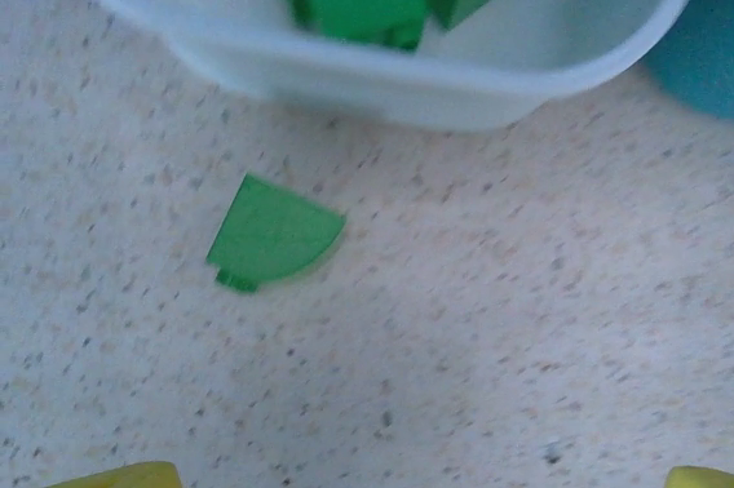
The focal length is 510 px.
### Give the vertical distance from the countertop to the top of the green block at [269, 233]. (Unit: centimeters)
3.2

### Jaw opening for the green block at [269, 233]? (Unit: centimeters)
2.7

